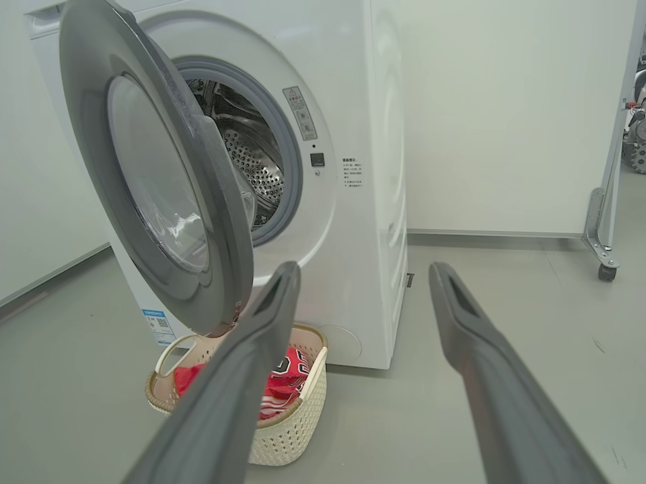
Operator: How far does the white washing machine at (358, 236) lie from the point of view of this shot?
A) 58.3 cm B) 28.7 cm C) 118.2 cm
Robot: A
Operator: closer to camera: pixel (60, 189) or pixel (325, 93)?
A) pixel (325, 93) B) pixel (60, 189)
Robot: A
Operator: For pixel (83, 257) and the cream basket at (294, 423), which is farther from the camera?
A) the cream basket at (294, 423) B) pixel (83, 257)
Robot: B
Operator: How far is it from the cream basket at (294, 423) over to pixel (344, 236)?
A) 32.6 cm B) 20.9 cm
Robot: A
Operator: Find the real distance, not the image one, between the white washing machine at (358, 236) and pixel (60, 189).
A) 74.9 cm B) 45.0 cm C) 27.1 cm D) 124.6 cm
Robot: D
